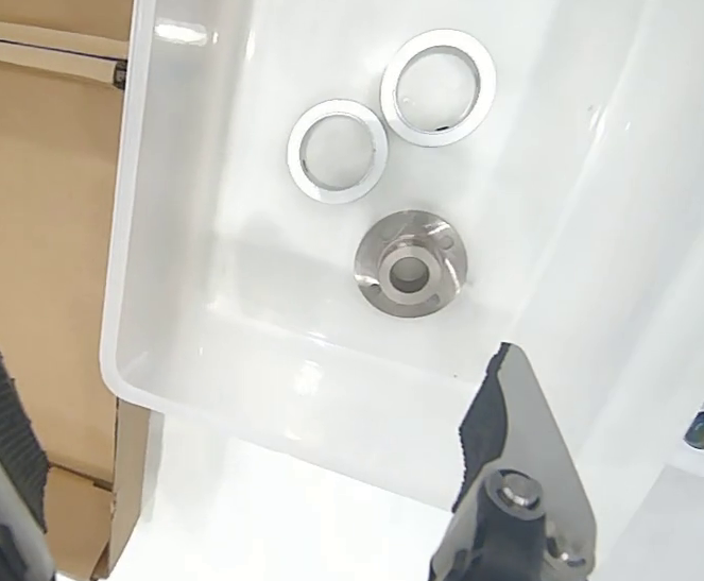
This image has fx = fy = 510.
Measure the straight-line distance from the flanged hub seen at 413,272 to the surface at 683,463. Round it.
0.58 metres
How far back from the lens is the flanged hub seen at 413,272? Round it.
0.27 metres
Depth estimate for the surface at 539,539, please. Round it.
0.08 metres
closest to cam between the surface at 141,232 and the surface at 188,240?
the surface at 141,232
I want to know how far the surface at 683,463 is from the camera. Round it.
0.67 metres
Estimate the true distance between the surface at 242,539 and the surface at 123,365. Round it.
0.21 metres
